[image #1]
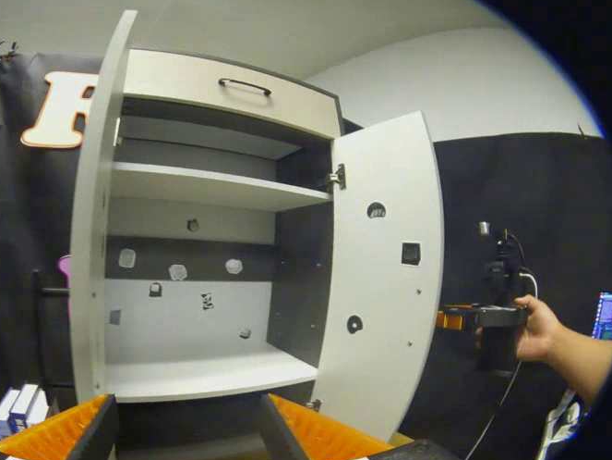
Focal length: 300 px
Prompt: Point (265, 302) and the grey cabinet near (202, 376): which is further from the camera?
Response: point (265, 302)

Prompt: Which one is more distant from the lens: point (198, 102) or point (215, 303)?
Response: point (215, 303)

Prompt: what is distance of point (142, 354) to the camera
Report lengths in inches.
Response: 21.8

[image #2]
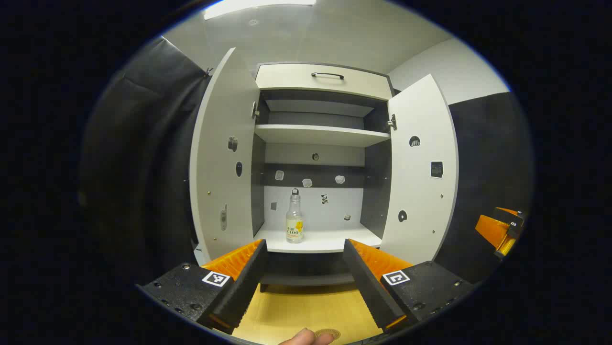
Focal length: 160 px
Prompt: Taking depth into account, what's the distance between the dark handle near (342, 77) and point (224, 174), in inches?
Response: 19.9

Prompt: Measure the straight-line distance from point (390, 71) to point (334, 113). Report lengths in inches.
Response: 85.1

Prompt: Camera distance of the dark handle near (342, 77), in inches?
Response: 16.7

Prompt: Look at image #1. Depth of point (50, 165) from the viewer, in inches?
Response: 20.1

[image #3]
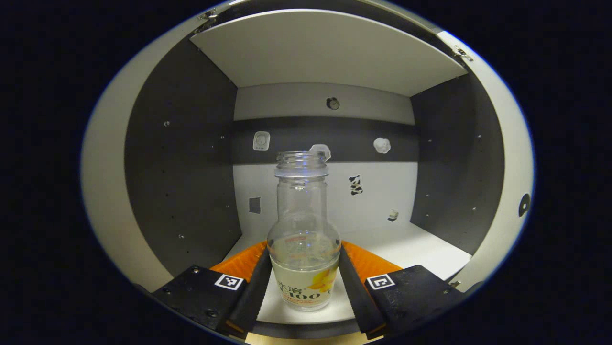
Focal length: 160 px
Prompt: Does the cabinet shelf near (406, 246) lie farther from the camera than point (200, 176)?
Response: yes

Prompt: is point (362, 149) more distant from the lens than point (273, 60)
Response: yes

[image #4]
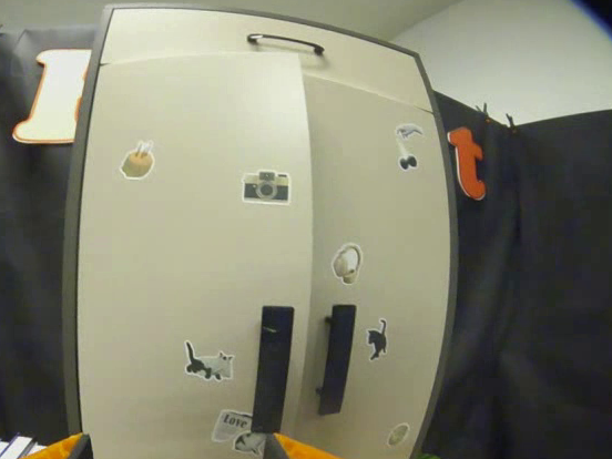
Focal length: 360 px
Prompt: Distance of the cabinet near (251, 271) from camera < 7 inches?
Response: no

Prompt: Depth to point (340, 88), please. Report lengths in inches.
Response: 18.9

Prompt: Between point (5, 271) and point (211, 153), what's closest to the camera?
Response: point (211, 153)

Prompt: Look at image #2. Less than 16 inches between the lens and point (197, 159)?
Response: yes

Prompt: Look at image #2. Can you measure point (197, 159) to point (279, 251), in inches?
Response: 15.9

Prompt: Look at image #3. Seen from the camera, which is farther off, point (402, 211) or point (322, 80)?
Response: point (402, 211)

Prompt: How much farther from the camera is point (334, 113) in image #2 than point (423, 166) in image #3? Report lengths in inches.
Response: 14.8

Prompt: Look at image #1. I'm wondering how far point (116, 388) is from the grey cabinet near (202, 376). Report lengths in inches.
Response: 7.1

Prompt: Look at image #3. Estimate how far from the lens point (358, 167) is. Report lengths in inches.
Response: 12.9

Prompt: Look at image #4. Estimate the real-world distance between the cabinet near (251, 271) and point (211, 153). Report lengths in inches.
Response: 5.6

